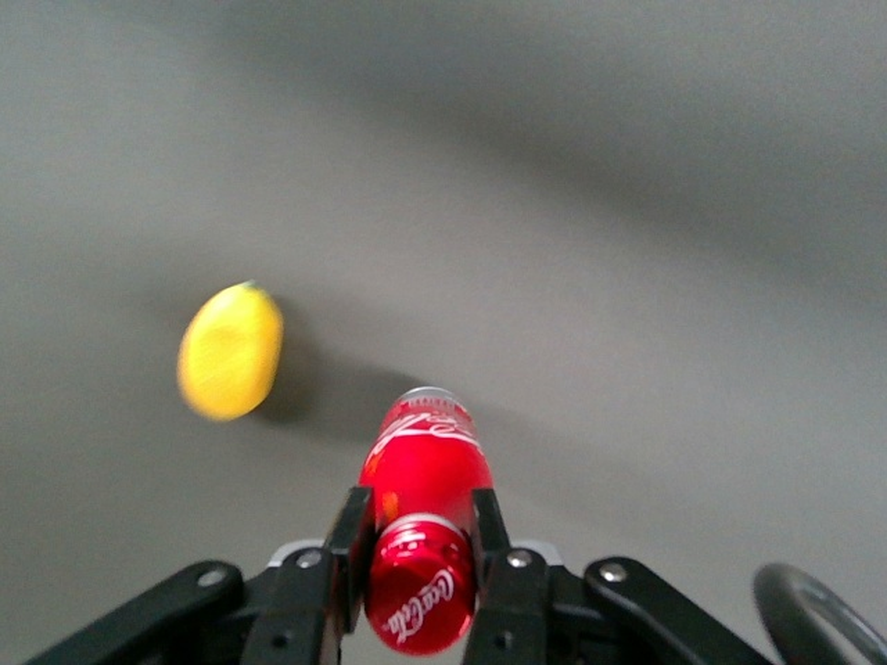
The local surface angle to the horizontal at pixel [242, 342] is 8°.
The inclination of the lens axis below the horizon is 81°.
